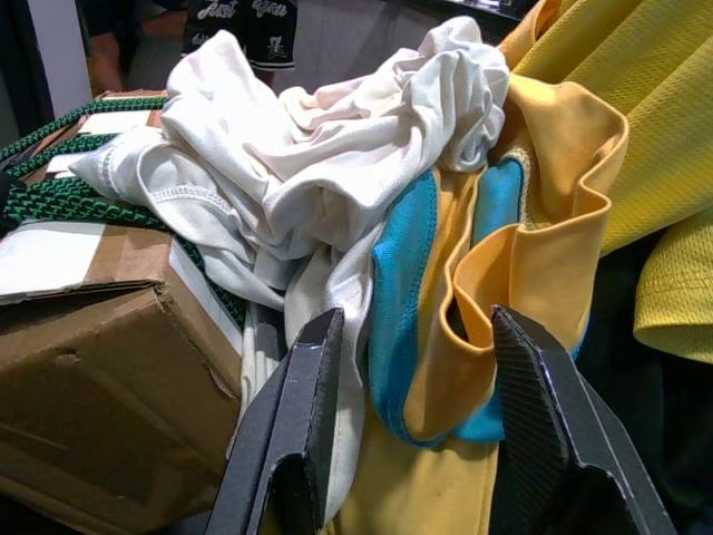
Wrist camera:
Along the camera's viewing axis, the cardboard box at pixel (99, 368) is 0.150 m out.
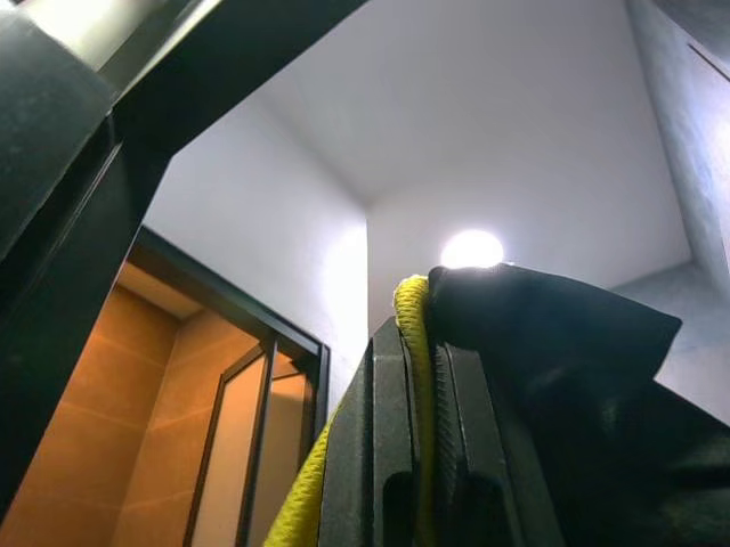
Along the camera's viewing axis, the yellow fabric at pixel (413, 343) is 0.092 m out.
